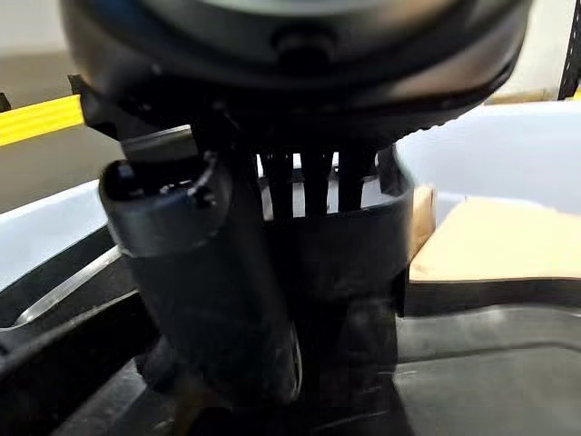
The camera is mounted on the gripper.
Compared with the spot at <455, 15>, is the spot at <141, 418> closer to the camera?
no
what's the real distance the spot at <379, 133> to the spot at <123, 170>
5.5 centimeters
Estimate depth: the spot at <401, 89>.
4.7 centimeters
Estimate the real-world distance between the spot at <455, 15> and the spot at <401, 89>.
1.2 centimeters
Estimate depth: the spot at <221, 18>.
4.0 centimeters
